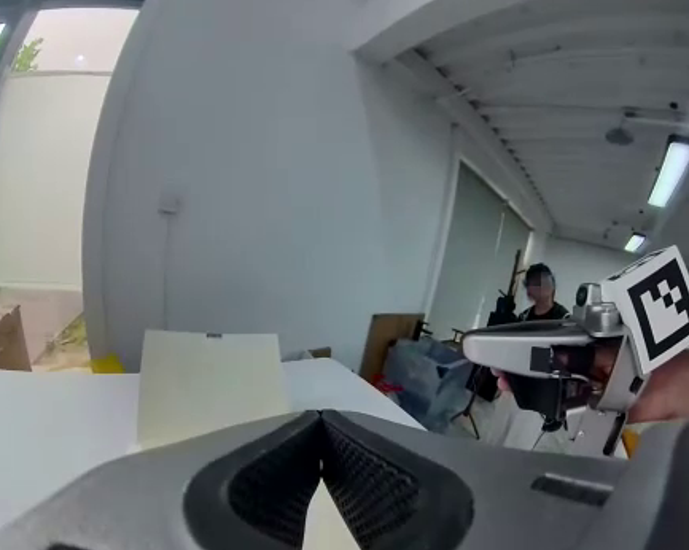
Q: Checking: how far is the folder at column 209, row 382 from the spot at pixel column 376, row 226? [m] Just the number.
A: 1.36
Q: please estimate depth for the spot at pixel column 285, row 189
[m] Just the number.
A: 1.17
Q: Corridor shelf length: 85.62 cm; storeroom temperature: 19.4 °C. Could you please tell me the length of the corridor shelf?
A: The corridor shelf is 85.62 cm long.
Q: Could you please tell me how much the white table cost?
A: I'm afraid the photo can't show what the table cost.
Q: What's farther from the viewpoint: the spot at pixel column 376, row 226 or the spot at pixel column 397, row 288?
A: spot at pixel column 397, row 288
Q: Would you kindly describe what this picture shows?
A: A dark gripper points toward a white table with a cream-coloured flat item on it, in a white-walled room where a hand holds another gripper-like device with a black-and-white marker on the right, and a person and some clutter are visible behind.
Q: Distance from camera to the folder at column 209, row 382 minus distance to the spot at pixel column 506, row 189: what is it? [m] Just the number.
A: -2.45
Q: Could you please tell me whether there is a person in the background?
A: Yes, there is a person in the background on the right.
